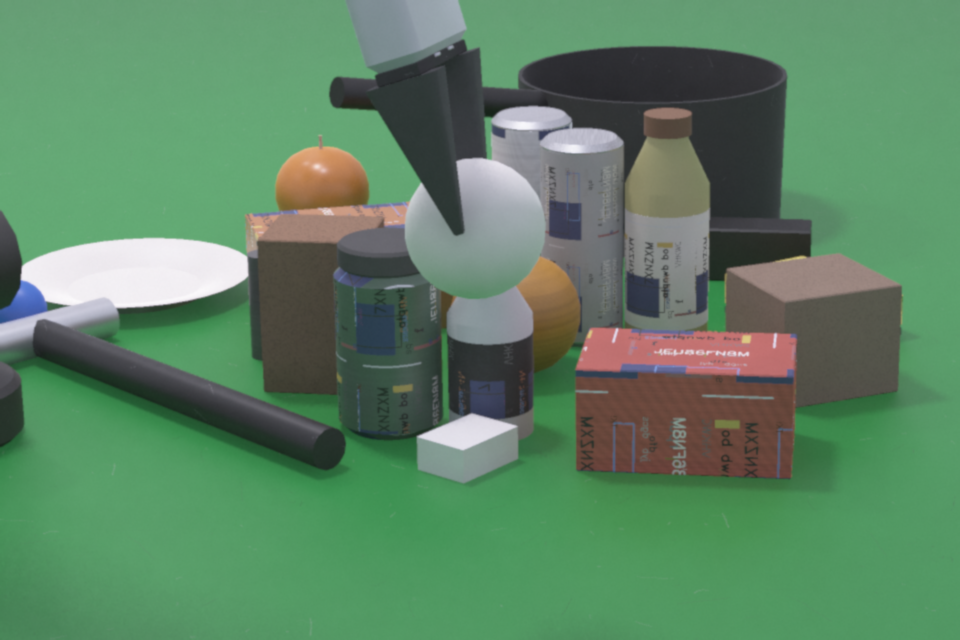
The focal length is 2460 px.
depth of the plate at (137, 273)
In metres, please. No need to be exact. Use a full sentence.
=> The depth at the plate at (137, 273) is 1.7 m.
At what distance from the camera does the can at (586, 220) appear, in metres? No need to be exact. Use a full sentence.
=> From the lens, the can at (586, 220) is about 1.6 m away.
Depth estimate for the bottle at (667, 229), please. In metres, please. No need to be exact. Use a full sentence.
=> The distance from the camera to the bottle at (667, 229) is 1.5 m.
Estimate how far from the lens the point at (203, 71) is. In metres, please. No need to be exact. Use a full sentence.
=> The camera is separated from the point at (203, 71) by 2.4 m.
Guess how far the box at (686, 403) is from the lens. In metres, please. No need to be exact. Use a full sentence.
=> The box at (686, 403) is at a depth of 1.4 m.
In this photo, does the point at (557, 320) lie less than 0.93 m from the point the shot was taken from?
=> no
